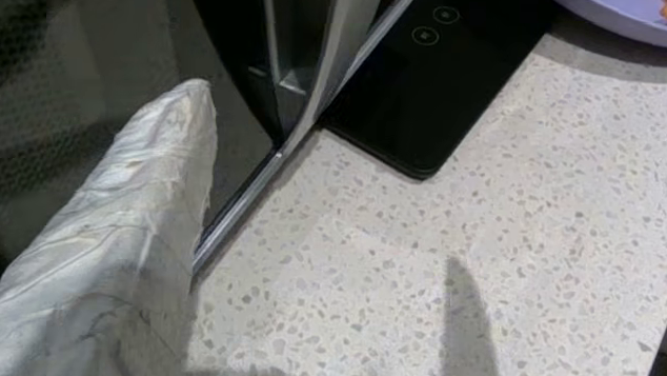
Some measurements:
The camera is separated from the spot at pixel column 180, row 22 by 176mm.
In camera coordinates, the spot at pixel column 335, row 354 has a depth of 229mm.
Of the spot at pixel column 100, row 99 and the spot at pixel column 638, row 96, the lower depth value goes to the spot at pixel column 100, row 99.
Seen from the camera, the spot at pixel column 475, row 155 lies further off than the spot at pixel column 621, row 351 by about 42mm.
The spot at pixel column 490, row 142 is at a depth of 284mm.
